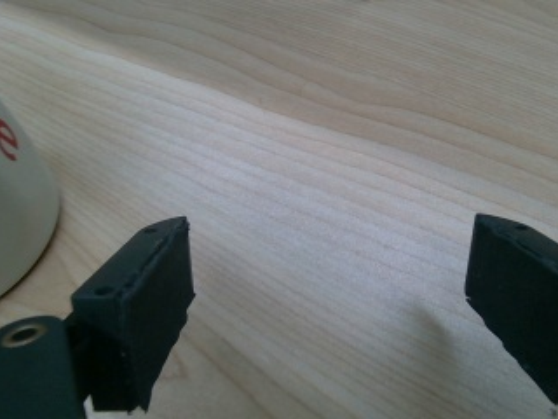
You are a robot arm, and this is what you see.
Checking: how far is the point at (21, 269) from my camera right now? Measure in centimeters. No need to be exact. Its depth is about 12 cm.
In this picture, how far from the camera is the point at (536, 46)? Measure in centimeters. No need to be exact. I'd estimate 18 cm.
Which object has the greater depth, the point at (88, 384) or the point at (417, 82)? It's the point at (417, 82).
